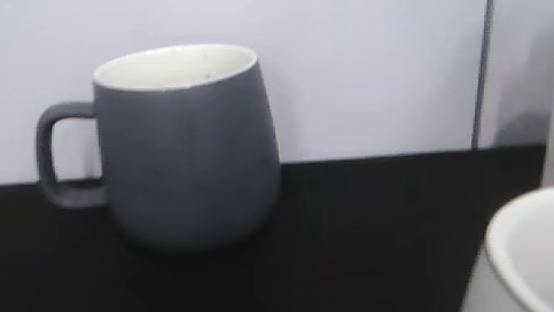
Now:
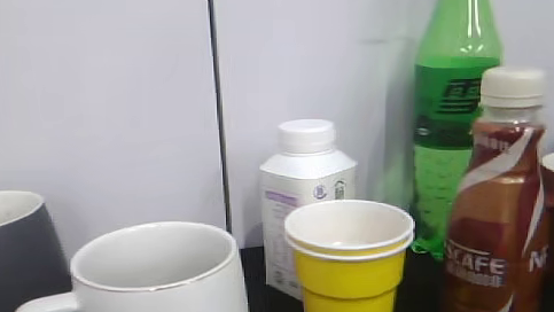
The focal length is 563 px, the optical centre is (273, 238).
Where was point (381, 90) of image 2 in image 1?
out of view
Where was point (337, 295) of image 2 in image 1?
out of view
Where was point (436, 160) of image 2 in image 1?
out of view
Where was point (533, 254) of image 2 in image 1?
out of view
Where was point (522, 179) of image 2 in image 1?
out of view
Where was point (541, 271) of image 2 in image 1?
out of view
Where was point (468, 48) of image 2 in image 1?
out of view
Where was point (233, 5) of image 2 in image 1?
out of view
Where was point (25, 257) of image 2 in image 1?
[233, 130]
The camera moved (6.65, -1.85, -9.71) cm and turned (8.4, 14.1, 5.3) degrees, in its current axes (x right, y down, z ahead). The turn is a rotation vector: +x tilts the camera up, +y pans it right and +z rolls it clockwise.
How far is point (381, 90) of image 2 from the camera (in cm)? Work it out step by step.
In image 1: out of view, so can't triangulate
Depth ≈ 46.4 cm
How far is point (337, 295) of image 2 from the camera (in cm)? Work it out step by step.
In image 1: out of view, so can't triangulate
Depth ≈ 29.2 cm
